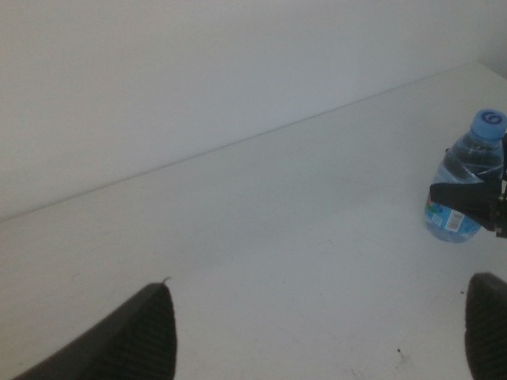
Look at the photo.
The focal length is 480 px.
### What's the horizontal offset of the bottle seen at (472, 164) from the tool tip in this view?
right by 16.5 centimetres

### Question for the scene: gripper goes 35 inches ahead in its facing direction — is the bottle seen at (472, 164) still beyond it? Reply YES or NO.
NO

